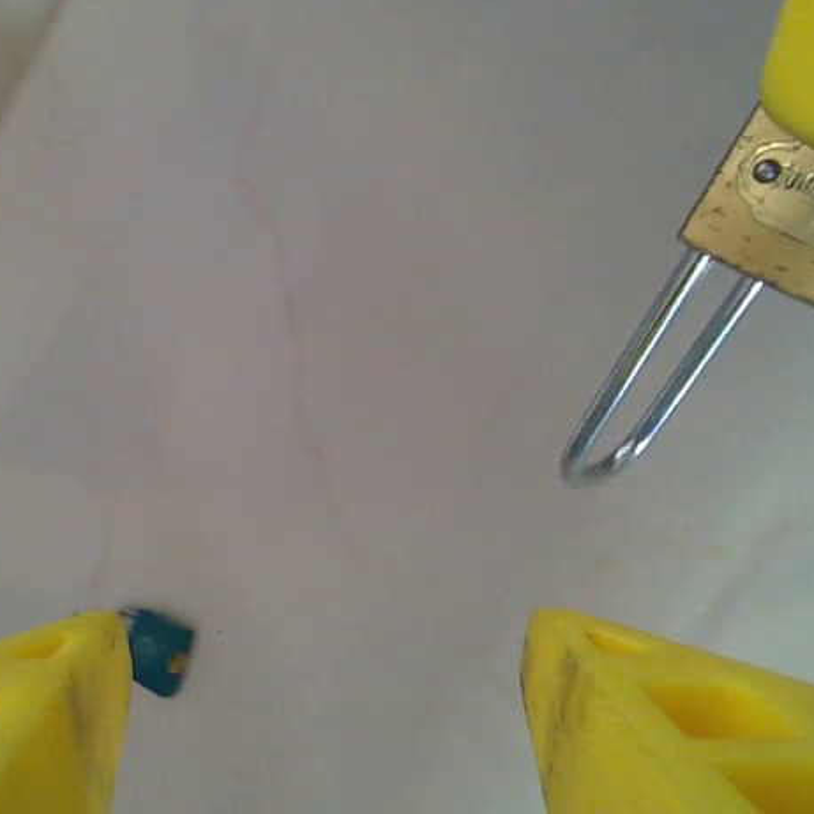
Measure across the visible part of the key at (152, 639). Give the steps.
True span ~ 2.7 cm
Edge pixels: (141, 686), (160, 611)
Apparent span = sqrt((160 - 141)**2 + (686 - 611)**2) = 77 px
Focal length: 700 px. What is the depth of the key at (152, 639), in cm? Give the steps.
Distance = focal length * true span / apparent span = 700 * 2.7 / 77 = 24.5 cm
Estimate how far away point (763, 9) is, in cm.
19.6
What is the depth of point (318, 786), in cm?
21.2
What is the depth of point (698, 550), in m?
0.171
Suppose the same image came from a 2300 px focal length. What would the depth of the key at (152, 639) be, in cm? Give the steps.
Distance = focal length * true span / apparent span = 2300 * 2.7 / 77 = 80.6 cm
